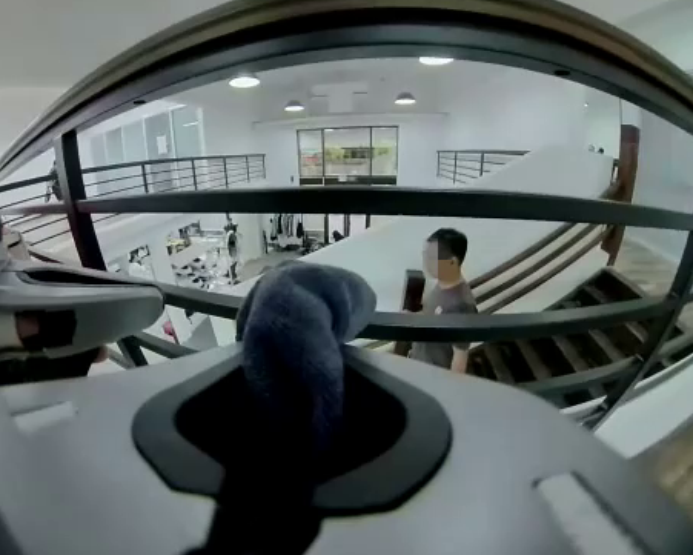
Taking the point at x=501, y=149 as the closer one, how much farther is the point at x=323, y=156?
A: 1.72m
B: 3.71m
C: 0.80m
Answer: B
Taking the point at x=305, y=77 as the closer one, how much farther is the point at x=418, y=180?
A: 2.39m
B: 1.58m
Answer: A
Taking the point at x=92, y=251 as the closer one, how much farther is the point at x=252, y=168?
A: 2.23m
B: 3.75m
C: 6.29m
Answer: C
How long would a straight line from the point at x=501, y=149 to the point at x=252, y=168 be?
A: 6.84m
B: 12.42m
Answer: A
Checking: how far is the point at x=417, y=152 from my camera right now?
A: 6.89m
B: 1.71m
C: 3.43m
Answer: A
